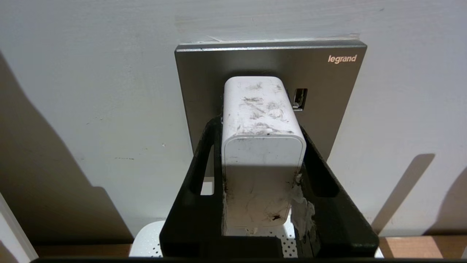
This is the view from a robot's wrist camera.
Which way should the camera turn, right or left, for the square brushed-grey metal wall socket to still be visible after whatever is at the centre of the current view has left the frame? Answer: Right.
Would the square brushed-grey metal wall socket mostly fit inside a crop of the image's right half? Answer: Yes.
